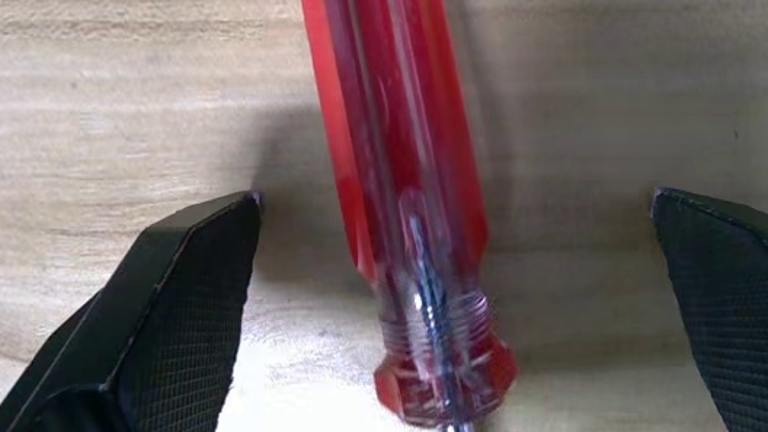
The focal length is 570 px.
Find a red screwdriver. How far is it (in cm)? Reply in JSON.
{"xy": [393, 121], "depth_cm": 9.0}
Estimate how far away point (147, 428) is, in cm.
6.2
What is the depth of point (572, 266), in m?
0.105
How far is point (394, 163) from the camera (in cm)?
9.0
